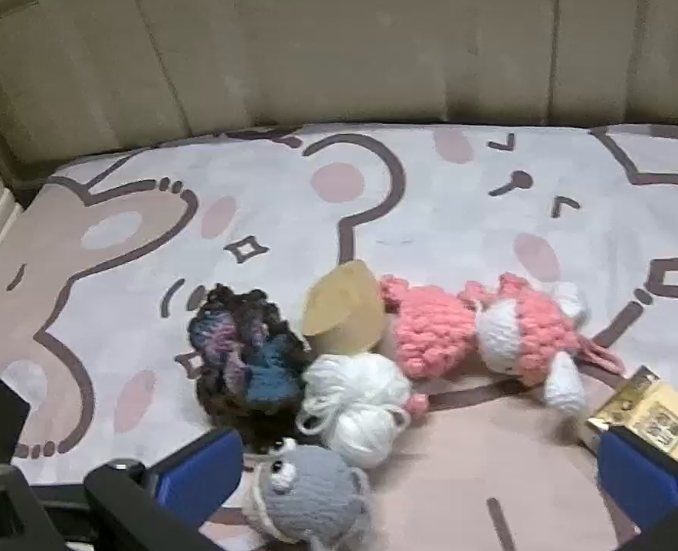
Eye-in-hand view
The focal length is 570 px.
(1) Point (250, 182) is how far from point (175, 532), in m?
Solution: 0.441 meters
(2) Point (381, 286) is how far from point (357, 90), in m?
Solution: 0.208 meters
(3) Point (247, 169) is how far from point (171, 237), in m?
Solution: 0.091 meters
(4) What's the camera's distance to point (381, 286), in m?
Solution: 0.372 meters
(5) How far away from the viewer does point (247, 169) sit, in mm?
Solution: 501 millimeters
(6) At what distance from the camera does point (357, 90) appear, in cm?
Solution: 49.0 centimeters
